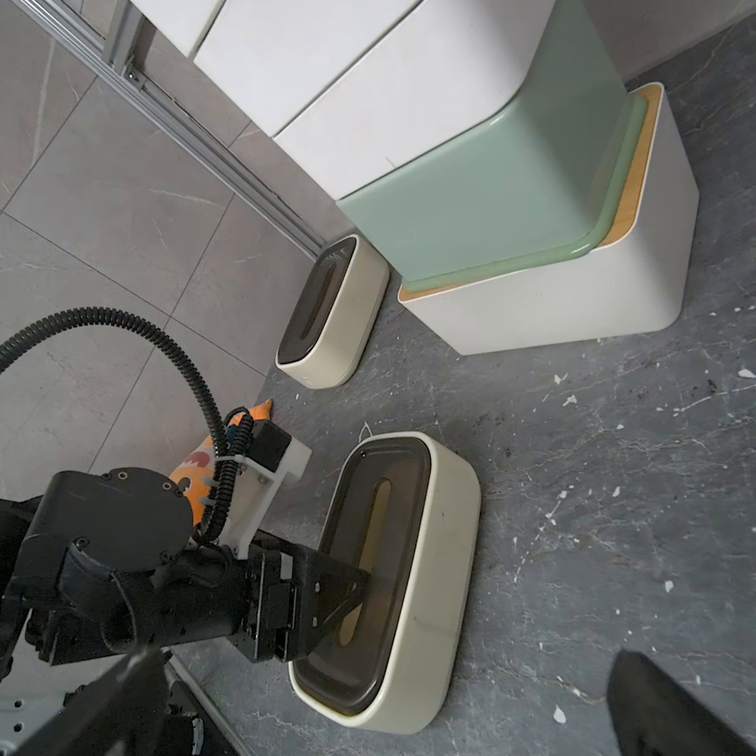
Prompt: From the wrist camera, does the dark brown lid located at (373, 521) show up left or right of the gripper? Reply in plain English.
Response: With the gripper as reference, the dark brown lid located at (373, 521) sits to the left.

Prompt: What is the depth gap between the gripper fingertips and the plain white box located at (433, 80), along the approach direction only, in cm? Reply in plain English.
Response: To be level with the plain white box located at (433, 80), the gripper must still advance 20.7 centimetres.

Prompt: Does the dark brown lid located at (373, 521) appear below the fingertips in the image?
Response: No.

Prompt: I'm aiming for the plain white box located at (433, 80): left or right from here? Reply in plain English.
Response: The plain white box located at (433, 80) is positioned to the gripper's right.

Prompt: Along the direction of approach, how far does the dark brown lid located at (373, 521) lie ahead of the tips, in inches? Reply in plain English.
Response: Depth-wise, along the approach, the dark brown lid located at (373, 521) lies in front of the fingers by 9.0 inches.

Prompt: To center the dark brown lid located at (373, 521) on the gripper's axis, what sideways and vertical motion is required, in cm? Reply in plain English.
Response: The alignment correction needed for the dark brown lid located at (373, 521) in gripper coordinates is 1.8 centimetres to the left and 14.9 centimetres down.

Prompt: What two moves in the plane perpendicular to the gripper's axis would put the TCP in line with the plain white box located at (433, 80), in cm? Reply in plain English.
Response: To line the gripper up with the plain white box located at (433, 80) in its own frame, it should move 1.7 centimetres to the right and 12.2 centimetres up.

